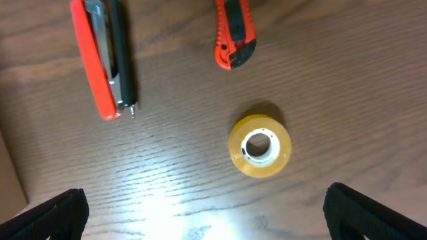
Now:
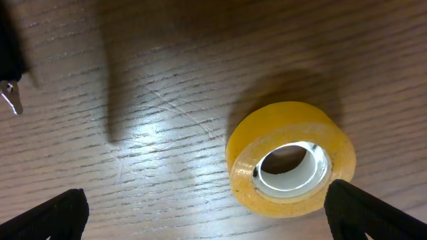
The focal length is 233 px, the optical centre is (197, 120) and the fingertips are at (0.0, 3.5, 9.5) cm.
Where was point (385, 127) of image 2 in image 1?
[308, 128]
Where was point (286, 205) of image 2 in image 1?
[261, 168]
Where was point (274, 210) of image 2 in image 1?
[255, 172]
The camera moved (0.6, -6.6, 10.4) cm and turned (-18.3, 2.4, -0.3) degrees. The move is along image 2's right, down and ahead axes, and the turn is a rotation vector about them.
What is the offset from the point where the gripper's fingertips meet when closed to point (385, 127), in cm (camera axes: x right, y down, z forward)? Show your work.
Same point in image 1: (308, 128)
Lens distortion: small
Corrected for the turn = (308, 128) rotated by (18.3, -2.4, 0.3) degrees = (301, 53)
Parallax in x = 301 - 385 = -84 px
Pixels from centre = 301 - 197 = 104 px
Depth = (focal length * move right - pixels from centre * move ahead) / parallax = (233 * 0.6 - 104 * 10.4) / (-84) = (139.8 - 1081.6) / (-84) = -941.8 / (-84) = 11.2 cm
Right of the camera = (x - centre x) * depth / focal length = (385 - 197) * 11.2 / 233 = 9.0 cm
Down from the camera = (y - centre y) * depth / focal length = (127 - 120) * 11.2 / 233 = 0.3 cm
Offset = (right, down, depth) - fingertips = (9.0, 0.3, 11.2) - (0.0, 3.5, 9.5) = (9.0, -3.2, 1.7) cm
Between the fingers? no
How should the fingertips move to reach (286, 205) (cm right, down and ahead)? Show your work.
Same point in image 1: (261, 168)
Lens distortion: small
Corrected for the turn = (261, 168) rotated by (18.3, -2.4, 0.3) degrees = (250, 93)
Parallax in y = 93 - 205 = -112 px
Pixels from centre = 93 - 120 = -27 px
Depth = (focal length * move down - pixels from centre * move ahead) / parallax = (233 * (-6.6) - (-27) * 10.4) / (-112) = (-1537.8 - (-280.8)) / (-112) = -1257 / (-112) = 11.2 cm
Right of the camera = (x - centre x) * depth / focal length = (286 - 197) * 11.2 / 233 = 4.3 cm
Down from the camera = (y - centre y) * depth / focal length = (205 - 120) * 11.2 / 233 = 4.1 cm
Offset = (right, down, depth) - fingertips = (4.3, 4.1, 11.2) - (0.0, 3.5, 9.5) = (4.3, 0.6, 1.7) cm
Between the fingers? maybe
